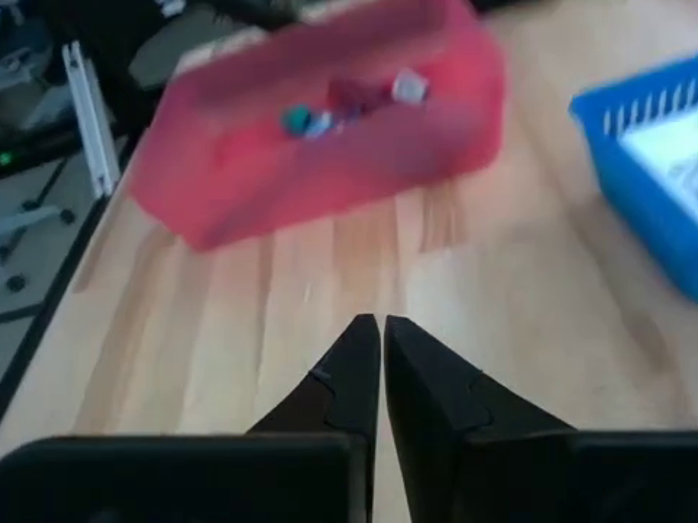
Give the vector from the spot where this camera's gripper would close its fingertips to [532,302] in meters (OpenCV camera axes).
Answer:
(0.083, 0.003, 0.129)

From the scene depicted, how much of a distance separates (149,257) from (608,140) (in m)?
0.32

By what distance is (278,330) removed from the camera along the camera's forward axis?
11.04 inches

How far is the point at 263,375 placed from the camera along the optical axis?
263 millimetres

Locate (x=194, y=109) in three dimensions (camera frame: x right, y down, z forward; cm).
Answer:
(-14.2, -13.9, 42.9)

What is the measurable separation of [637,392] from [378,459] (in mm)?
113

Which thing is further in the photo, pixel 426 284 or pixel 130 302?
pixel 130 302

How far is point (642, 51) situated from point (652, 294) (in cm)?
21.1

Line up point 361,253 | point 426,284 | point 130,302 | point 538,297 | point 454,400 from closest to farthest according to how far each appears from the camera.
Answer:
point 454,400 < point 538,297 < point 426,284 < point 361,253 < point 130,302

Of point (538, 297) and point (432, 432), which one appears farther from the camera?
point (538, 297)

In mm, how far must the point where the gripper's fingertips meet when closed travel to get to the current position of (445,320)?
146

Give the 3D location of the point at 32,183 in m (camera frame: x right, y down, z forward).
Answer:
(-1.796, -0.442, 2.643)

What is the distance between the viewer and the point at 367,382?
0.07 metres

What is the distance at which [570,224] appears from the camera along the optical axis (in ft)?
0.86

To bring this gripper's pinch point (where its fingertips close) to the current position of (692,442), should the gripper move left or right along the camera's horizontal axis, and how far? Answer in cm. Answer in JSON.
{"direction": "right", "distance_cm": 1.7}

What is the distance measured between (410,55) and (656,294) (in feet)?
0.97

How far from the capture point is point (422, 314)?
0.26m

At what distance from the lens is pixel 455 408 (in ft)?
0.21

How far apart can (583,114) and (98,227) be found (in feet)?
1.29

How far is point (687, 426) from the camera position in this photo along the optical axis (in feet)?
0.60

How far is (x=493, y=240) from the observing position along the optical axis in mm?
272

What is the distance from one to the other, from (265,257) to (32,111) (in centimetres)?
376.4

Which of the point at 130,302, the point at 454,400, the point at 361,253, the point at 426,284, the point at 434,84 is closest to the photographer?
the point at 454,400

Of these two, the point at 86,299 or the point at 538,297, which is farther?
the point at 86,299

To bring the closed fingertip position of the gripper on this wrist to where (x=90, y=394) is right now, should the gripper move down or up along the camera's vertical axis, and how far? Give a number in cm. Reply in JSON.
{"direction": "down", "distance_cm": 6.6}

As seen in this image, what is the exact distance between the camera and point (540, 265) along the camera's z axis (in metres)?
0.25

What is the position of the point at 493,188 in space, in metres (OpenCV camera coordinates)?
(0.091, -0.046, 0.298)
